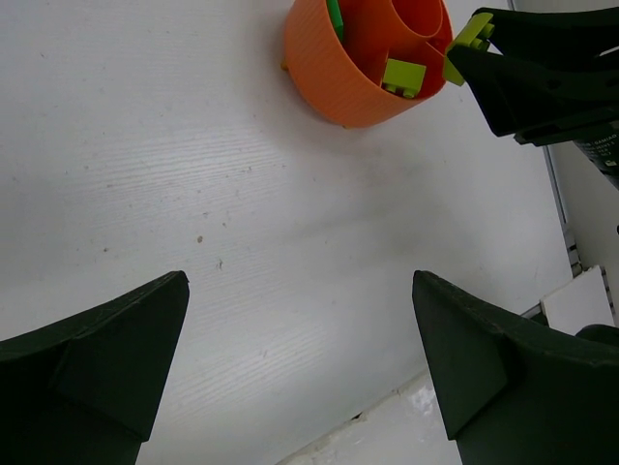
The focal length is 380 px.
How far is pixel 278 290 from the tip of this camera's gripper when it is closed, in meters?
0.202

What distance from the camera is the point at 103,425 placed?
92 mm

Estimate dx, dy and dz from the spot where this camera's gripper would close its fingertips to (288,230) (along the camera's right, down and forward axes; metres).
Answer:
(-0.016, -0.024, 0.210)

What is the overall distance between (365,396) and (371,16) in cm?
35.1

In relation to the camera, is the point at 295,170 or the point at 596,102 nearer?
the point at 596,102

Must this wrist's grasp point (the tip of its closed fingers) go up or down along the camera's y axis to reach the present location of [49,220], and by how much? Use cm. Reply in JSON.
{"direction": "up", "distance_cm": 2.9}

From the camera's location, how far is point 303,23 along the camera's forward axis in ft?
1.044

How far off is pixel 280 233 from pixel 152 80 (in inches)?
6.59

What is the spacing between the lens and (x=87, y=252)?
274mm

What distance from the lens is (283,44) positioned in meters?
0.376

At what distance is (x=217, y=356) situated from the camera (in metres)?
0.314

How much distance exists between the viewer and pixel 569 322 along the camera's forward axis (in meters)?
0.586

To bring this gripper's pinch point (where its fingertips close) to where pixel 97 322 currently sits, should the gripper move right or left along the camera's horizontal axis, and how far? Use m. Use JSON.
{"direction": "left", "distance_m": 0.048}

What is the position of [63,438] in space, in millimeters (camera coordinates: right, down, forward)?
(-52, 42, 78)

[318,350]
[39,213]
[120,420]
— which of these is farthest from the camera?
[318,350]

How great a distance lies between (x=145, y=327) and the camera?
115 mm

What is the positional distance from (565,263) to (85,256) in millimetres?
666

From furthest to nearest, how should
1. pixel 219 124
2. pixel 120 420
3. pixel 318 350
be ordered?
pixel 318 350, pixel 219 124, pixel 120 420

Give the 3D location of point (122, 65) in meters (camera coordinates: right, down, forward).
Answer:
(-0.151, -0.137, 0.298)

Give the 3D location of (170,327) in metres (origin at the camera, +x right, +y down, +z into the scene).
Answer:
(-0.051, 0.032, 0.135)

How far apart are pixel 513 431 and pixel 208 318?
0.270 meters

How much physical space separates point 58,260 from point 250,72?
8.97 inches

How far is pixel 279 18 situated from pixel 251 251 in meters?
0.235

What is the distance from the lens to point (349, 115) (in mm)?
355

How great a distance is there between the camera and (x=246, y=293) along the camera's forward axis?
33.2 cm

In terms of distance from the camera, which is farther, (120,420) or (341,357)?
(341,357)
